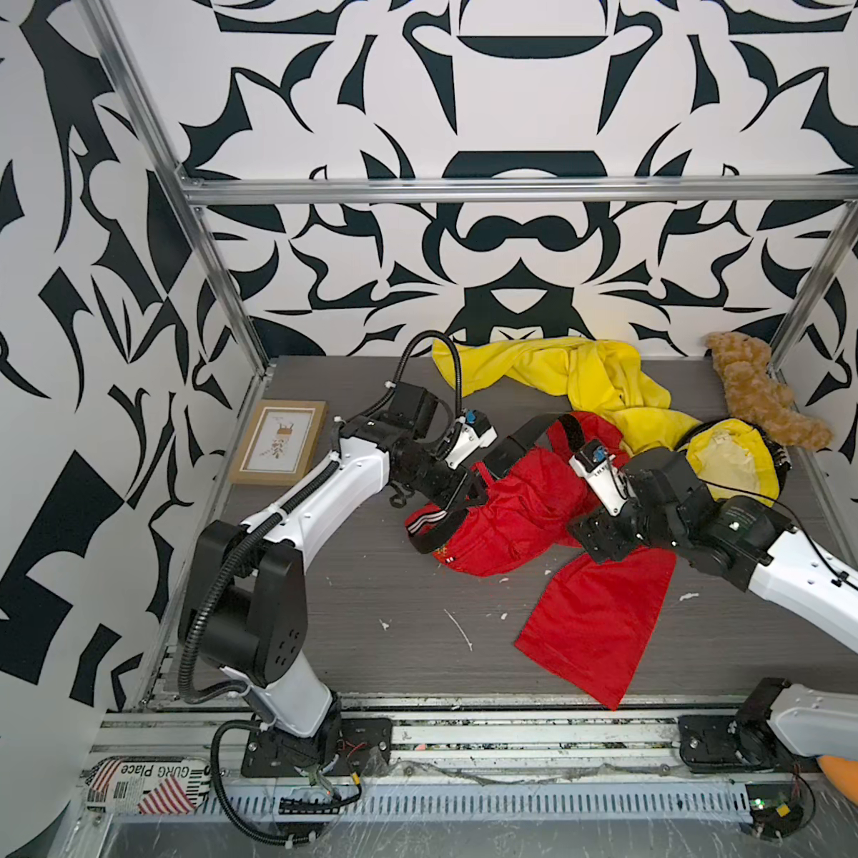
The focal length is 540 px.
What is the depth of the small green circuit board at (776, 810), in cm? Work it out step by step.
Edges: (750, 811), (802, 808)
Real size ≈ 6.9 cm
Apparent size = sqrt((802 - 750)^2 + (811 - 808)^2) = 52 px
Depth = focal length * real size / apparent size = 540 * 6.9 / 52 = 71.7 cm
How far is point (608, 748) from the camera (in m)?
0.766
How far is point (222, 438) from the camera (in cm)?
114.1
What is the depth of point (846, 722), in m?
0.552
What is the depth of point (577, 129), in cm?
88.2
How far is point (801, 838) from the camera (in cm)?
69.8
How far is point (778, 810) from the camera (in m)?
0.715
